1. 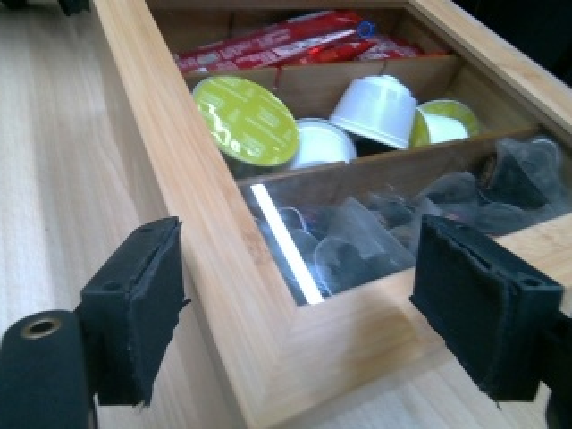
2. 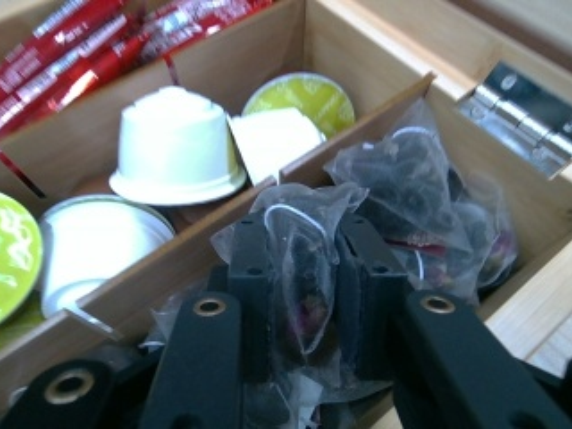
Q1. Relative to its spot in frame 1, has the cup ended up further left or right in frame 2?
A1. left

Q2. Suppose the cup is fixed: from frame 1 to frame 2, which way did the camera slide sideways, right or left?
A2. right

